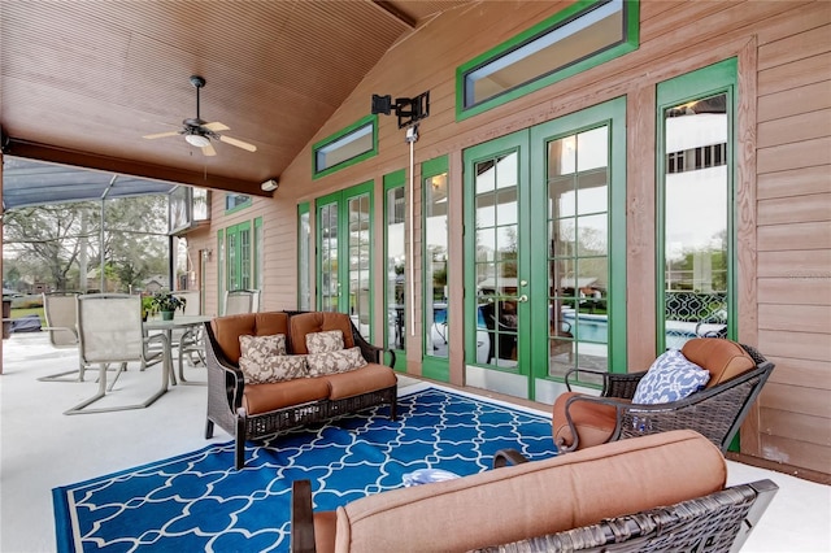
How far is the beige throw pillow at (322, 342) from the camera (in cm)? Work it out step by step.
Opposite edges: (305, 344), (343, 339)
Real size: about 32.7 cm
Apparent size = sqrt((343 - 305)^2 + (344 - 339)^2) = 38 px
Focal length: about 400 px
Depth = focal length * real size / apparent size = 400 * 32.7 / 38 = 344.2 cm
